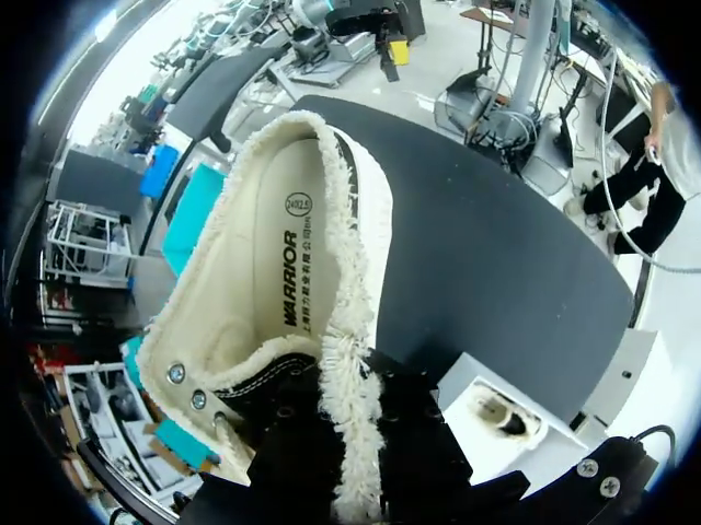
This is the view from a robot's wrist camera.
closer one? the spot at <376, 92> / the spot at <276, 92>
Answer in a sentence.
Comparing the spot at <376, 92> with the spot at <276, 92>, the nearer to the camera is the spot at <376, 92>.
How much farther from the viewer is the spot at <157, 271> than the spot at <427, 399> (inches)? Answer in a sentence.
With the spot at <427, 399> set to zero depth, the spot at <157, 271> sits at 43.8 in.
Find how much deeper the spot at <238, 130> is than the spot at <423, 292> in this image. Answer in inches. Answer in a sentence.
In this image, the spot at <238, 130> is behind the spot at <423, 292> by roughly 51.8 in.
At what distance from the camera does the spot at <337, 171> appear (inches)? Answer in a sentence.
The spot at <337, 171> lies at roughly 3.6 in from the camera.
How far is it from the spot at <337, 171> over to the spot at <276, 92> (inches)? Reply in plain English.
Straight-line distance, the spot at <337, 171> to the spot at <276, 92>: 96.6 in.
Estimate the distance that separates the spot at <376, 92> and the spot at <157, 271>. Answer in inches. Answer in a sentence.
The distance of the spot at <376, 92> from the spot at <157, 271> is about 81.5 in.
